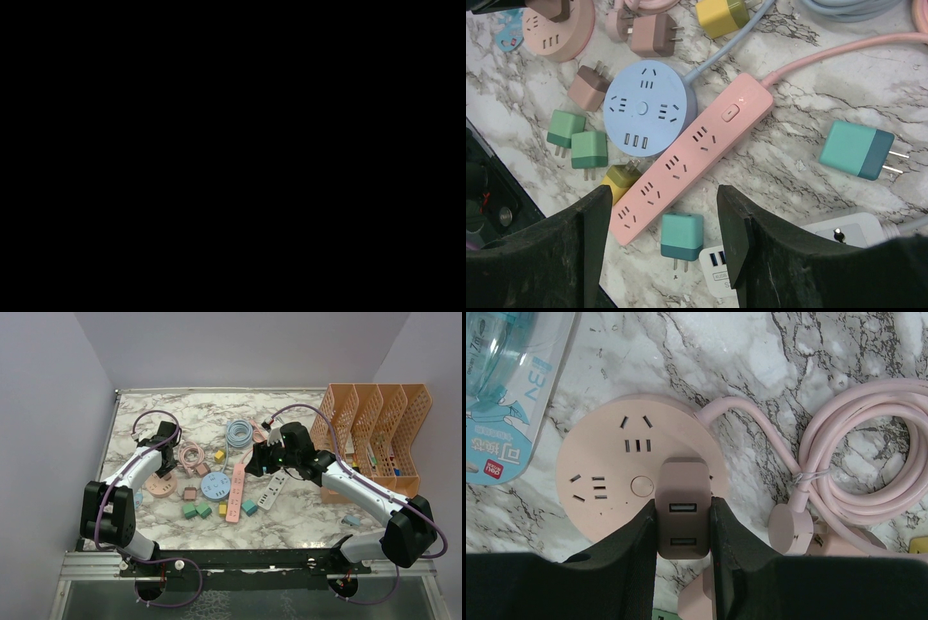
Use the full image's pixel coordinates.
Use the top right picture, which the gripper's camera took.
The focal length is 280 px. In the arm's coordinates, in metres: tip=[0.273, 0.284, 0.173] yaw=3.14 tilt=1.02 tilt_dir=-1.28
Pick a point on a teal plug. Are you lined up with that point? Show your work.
Teal plug: pixel (681, 236)
Spot straight below the gripper: (733, 183)
Gap right in the picture ≈ -0.049 m
Gap up in the picture ≈ -0.054 m
Picture right, in the arm's axes = (cos(yaw), sin(yaw)) = (cos(3.14), sin(3.14)) = (-1.000, 0.002)
Picture up, in the arm's axes = (-sin(yaw), cos(yaw)) = (-0.002, -1.000)
Move = gap right × picture right + gap up × picture up = -0.049 × (-1.000, 0.002) + (-0.054) × (-0.002, -1.000) = (0.049, 0.054) m
Target = tip + move = (0.273, 0.284) + (0.049, 0.054) = (0.322, 0.338) m
Distance to move = √(0.049² + 0.054²) = 0.073 m
Lined up (within 0.02 m)? 0.073 ≥ 0.02, so no
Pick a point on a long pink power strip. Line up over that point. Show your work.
Long pink power strip: pixel (692, 157)
Spot straight below the gripper: (733, 183)
Gap right in the picture ≈ -0.034 m
Gap up in the picture ≈ 0.027 m
Picture right, in the arm's axes = (cos(yaw), sin(yaw)) = (cos(3.14), sin(3.14)) = (-1.000, 0.002)
Picture up, in the arm's axes = (-sin(yaw), cos(yaw)) = (-0.002, -1.000)
Move = gap right × picture right + gap up × picture up = -0.034 × (-1.000, 0.002) + 0.027 × (-0.002, -1.000) = (0.034, -0.027) m
Target = tip + move = (0.273, 0.284) + (0.034, -0.027) = (0.307, 0.257) m
Distance to move = √(0.034² + (-0.027)²) = 0.043 m
Lined up before moving (within 0.02 m)? 0.043 ≥ 0.02, so no
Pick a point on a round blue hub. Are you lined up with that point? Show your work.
Round blue hub: pixel (646, 109)
Spot straight below the gripper: (733, 183)
Gap right in the picture ≈ -0.086 m
Gap up in the picture ≈ 0.082 m
Picture right, in the arm's axes = (cos(yaw), sin(yaw)) = (cos(3.14), sin(3.14)) = (-1.000, 0.002)
Picture up, in the arm's axes = (-sin(yaw), cos(yaw)) = (-0.002, -1.000)
Move = gap right × picture right + gap up × picture up = -0.086 × (-1.000, 0.002) + 0.082 × (-0.002, -1.000) = (0.086, -0.082) m
Target = tip + move = (0.273, 0.284) + (0.086, -0.082) = (0.359, 0.202) m
Distance to move = √(0.086² + (-0.082)²) = 0.119 m
Lined up (within 0.02 m)? 0.119 ≥ 0.02, so no
